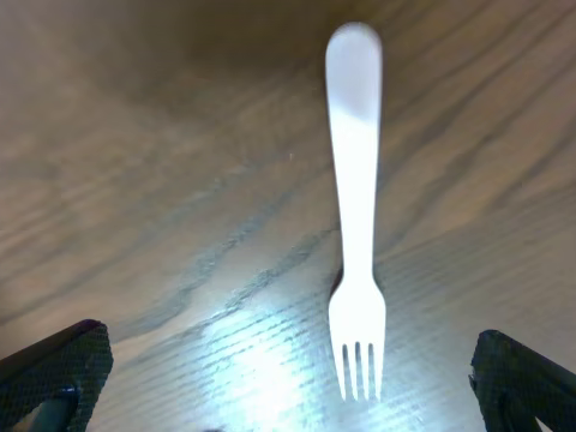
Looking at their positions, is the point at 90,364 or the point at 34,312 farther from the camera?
the point at 34,312

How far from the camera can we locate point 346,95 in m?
0.162

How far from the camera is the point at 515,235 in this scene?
174 millimetres

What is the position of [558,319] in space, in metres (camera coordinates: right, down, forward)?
(0.127, 0.049, 0.181)

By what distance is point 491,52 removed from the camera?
159mm

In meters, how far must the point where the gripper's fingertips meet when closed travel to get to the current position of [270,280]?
0.087

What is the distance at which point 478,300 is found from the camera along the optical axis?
0.593 ft

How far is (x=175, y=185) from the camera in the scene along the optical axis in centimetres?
17.4

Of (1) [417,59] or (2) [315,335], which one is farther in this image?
(2) [315,335]

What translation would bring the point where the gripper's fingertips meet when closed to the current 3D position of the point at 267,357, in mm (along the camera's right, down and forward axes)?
(-10, 34, 95)

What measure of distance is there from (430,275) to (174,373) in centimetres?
13.3

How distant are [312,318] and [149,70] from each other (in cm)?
13.3

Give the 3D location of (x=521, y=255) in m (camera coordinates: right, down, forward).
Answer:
(0.106, 0.018, 0.176)

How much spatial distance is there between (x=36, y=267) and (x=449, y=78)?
206mm

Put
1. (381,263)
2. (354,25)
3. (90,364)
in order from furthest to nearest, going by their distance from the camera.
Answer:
(381,263), (354,25), (90,364)

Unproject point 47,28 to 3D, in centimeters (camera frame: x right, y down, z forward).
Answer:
(-10.1, -7.9, 16.2)

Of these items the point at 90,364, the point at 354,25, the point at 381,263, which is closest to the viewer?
the point at 90,364

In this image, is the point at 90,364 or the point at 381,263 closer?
the point at 90,364

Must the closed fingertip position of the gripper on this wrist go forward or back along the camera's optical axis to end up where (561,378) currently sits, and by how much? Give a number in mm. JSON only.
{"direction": "back", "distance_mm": 26}

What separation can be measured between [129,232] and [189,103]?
0.065 meters

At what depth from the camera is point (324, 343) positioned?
7.39 inches

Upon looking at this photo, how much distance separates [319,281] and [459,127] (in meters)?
0.091

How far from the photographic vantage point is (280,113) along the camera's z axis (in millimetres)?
167

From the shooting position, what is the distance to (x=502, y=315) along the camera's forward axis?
18.2 cm

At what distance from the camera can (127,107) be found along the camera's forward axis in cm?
16.8

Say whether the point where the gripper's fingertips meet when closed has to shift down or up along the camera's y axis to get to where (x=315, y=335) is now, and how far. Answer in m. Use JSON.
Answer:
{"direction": "down", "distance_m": 0.023}

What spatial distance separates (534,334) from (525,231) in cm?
5.1
